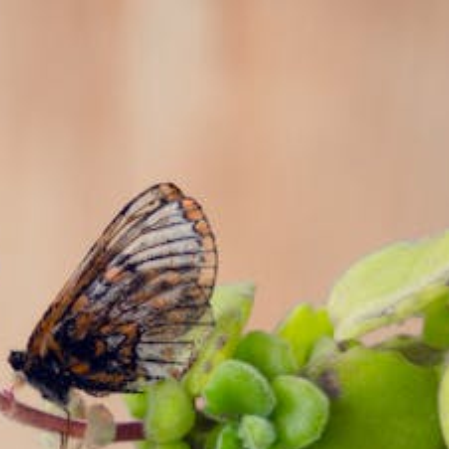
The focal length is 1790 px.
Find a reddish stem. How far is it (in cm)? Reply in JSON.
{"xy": [40, 416], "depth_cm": 20.1}
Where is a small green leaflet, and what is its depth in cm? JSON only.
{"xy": [402, 281], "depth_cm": 22.2}
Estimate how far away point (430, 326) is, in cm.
23.3
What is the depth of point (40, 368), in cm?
20.1
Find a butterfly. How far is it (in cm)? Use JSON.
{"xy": [128, 302], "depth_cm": 20.0}
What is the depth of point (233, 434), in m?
0.211
